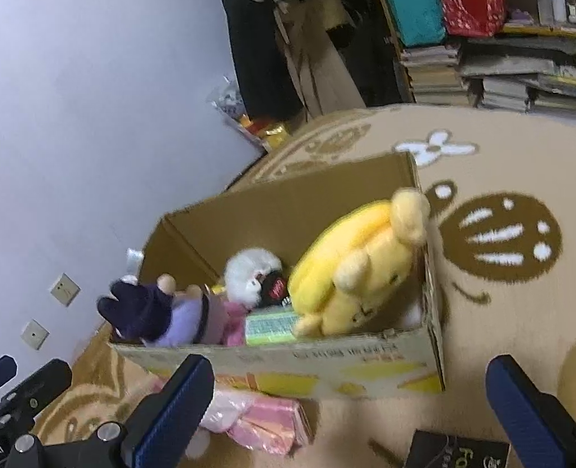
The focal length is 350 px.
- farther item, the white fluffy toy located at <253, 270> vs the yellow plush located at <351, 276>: white fluffy toy
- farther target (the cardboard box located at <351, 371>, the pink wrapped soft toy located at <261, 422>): pink wrapped soft toy
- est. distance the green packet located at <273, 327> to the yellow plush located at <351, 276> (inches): 3.8
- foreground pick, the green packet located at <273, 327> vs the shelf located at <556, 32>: green packet
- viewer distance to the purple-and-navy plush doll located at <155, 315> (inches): 8.8
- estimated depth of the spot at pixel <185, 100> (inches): 46.4
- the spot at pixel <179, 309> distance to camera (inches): 9.3
